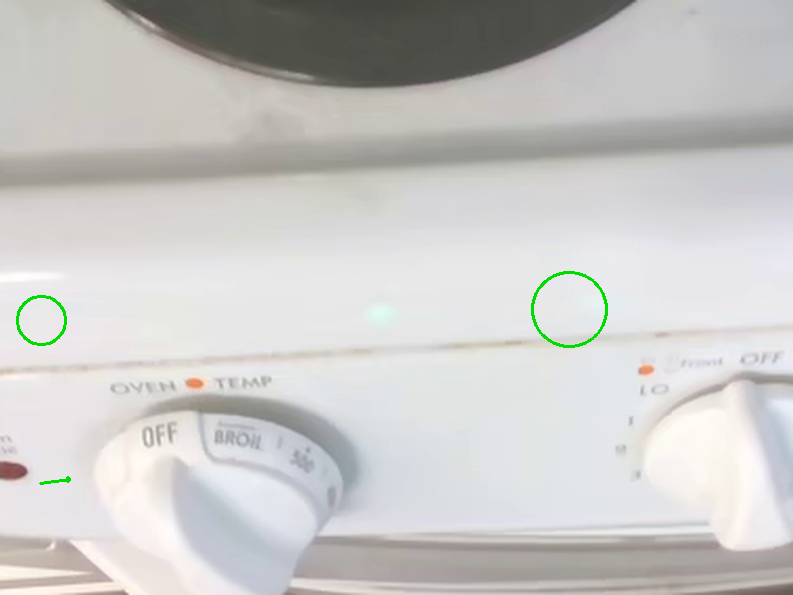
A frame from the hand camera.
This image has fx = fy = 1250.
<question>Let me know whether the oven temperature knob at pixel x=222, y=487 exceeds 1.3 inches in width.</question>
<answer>yes</answer>
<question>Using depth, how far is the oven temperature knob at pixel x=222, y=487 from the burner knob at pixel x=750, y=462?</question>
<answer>4.8 inches</answer>
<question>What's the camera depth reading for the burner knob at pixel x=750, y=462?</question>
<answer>11.4 inches</answer>
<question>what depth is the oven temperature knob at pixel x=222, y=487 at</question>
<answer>11.5 inches</answer>
